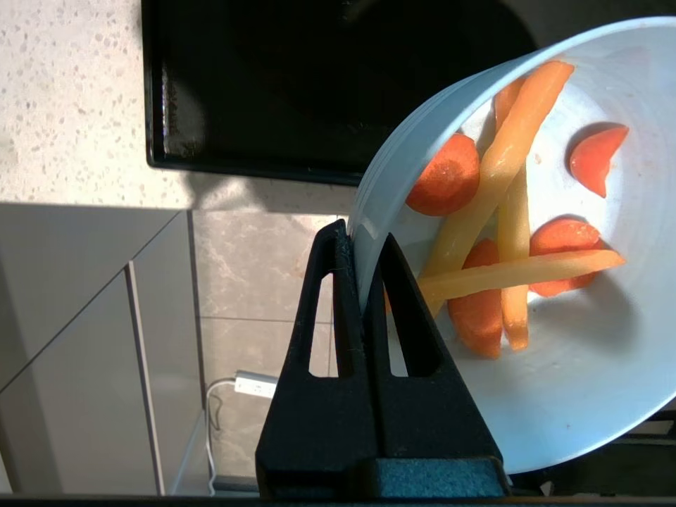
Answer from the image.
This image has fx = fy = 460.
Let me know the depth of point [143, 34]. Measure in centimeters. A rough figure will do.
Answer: About 24 centimeters.
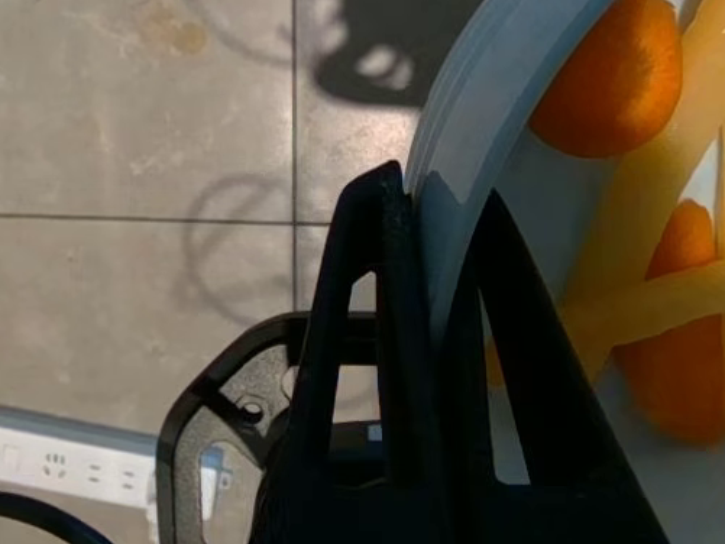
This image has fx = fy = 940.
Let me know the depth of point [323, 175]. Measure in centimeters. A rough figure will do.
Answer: About 74 centimeters.
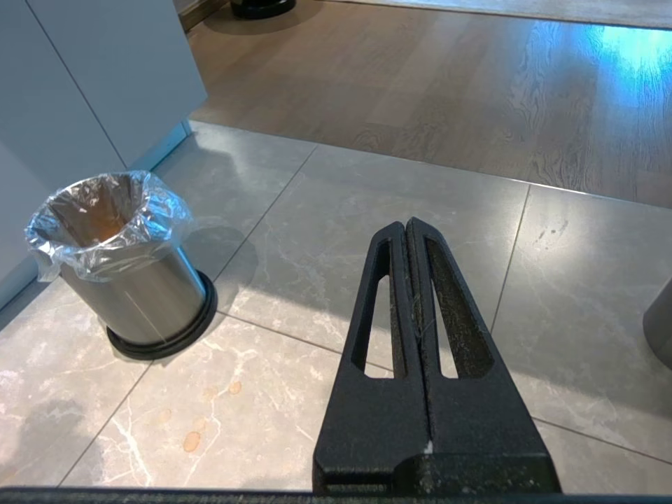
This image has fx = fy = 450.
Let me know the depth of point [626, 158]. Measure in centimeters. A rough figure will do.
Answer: About 109 centimeters.
